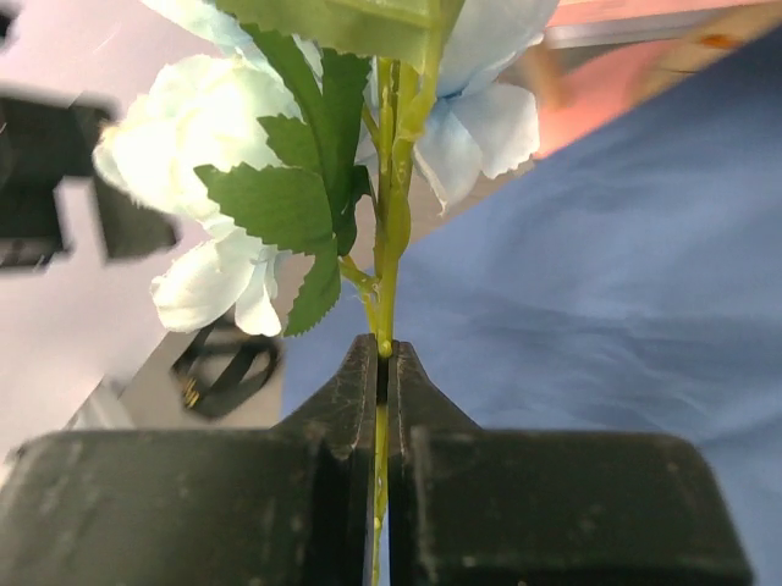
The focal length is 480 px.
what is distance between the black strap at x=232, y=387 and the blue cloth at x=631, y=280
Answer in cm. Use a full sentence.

The real-world distance between the black strap at x=232, y=387 and the blue cloth at x=631, y=280 is approximately 44.6 cm.

